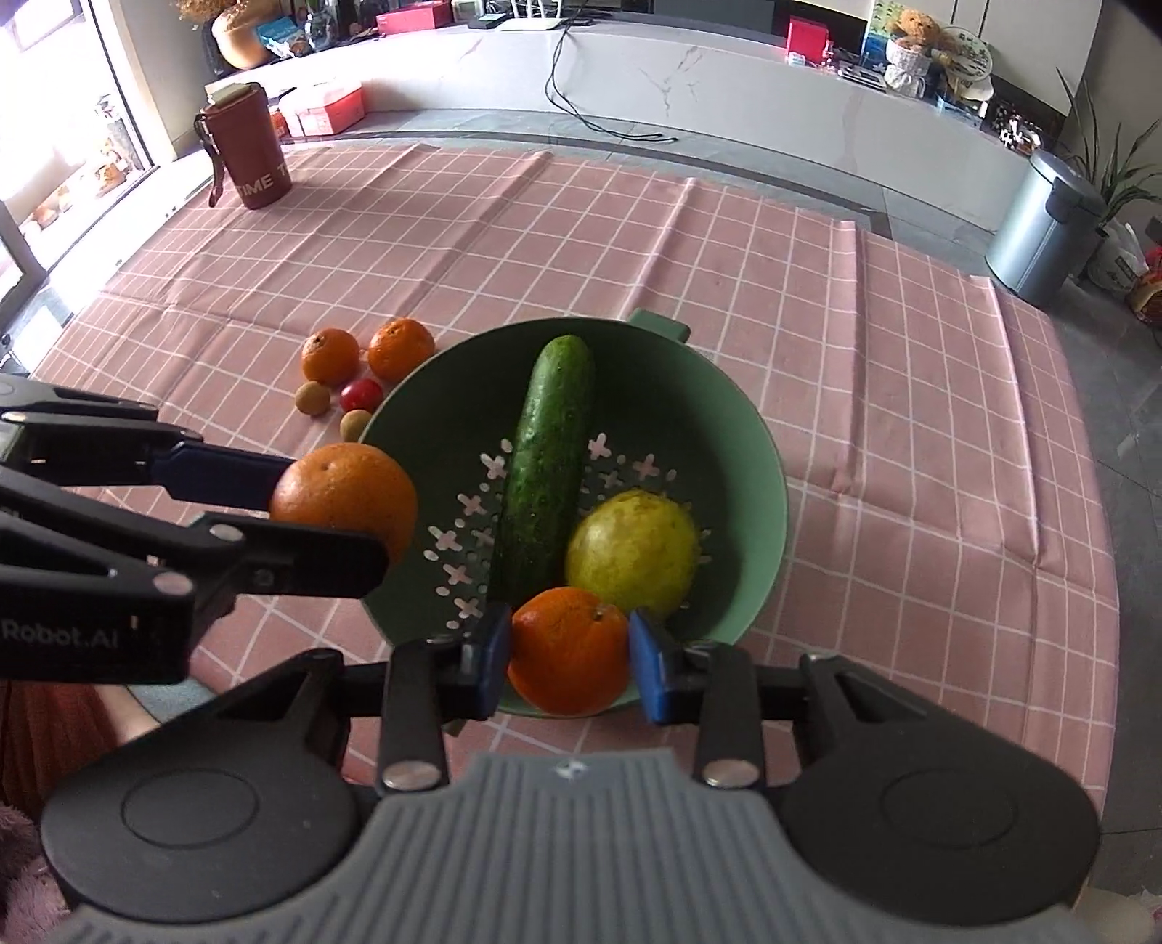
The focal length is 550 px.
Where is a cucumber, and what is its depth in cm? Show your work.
Pixel: (546, 470)
Opposite edges: (509, 465), (582, 479)
Apparent size = √((582 − 509)² + (479 − 465)²) = 74 px
Actual size ≈ 3.5 cm
Depth = focal length × actual size ÷ apparent size = 550 × 3.5 ÷ 74 = 26.0 cm
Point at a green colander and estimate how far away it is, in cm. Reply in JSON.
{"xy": [675, 430], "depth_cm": 28.9}
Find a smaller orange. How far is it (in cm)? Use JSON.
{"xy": [401, 346], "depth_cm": 33.2}
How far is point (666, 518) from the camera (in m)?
0.24
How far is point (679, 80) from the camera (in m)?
1.24
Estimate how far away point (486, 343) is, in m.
0.27
